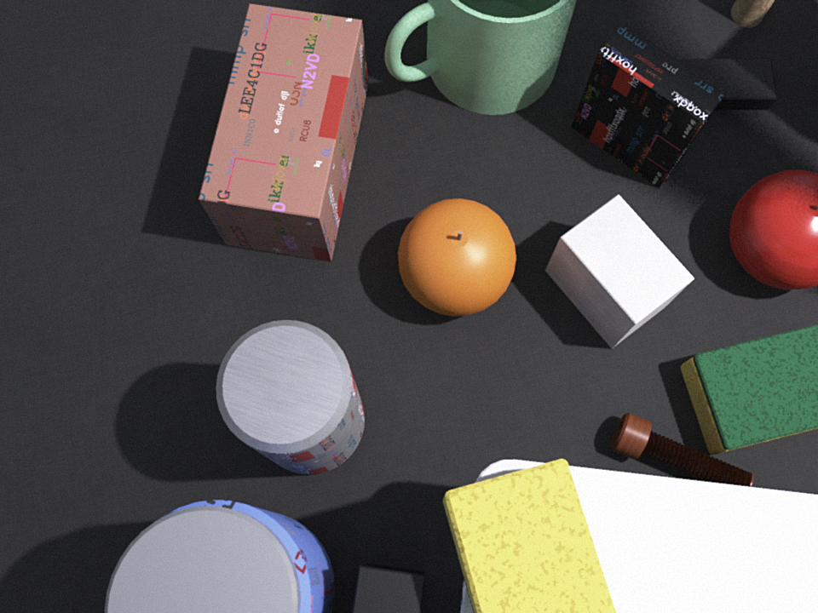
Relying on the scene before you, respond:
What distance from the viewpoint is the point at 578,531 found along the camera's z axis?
1.240ft

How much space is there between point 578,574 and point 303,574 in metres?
0.121

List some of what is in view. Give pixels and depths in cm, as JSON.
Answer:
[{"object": "can", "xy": [291, 397], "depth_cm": 41.0}]

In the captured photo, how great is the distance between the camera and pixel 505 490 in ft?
1.257

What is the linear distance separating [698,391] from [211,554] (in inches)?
11.93

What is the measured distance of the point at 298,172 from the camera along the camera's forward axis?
49.2cm

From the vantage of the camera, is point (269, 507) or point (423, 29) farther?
point (423, 29)

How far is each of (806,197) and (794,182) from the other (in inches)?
0.49

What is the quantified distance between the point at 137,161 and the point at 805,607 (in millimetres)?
476

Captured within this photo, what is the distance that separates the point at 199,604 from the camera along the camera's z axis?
0.362 metres

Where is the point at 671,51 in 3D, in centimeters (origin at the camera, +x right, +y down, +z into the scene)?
(18.4, -17.9, 60.0)

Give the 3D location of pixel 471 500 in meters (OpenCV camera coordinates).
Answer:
(0.028, 0.087, 0.382)

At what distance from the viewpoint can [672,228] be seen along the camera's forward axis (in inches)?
22.16

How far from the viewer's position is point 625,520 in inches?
16.41

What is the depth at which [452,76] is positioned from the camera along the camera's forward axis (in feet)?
1.837

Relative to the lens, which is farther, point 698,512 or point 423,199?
point 423,199

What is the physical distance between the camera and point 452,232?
0.493 m

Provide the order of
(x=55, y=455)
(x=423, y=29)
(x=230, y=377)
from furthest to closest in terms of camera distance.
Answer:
(x=423, y=29) > (x=55, y=455) > (x=230, y=377)
